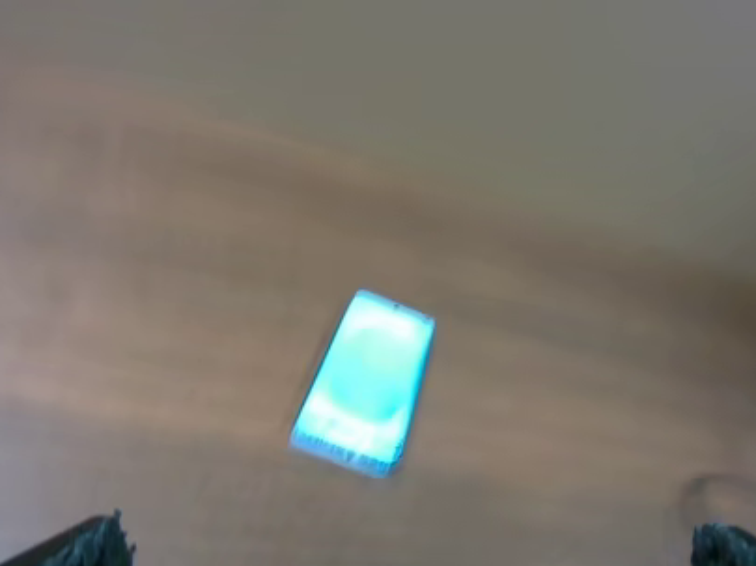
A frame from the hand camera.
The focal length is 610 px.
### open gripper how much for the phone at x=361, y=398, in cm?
Approx. 6.5 cm.

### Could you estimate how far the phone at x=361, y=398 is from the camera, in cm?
Approx. 38.8 cm.

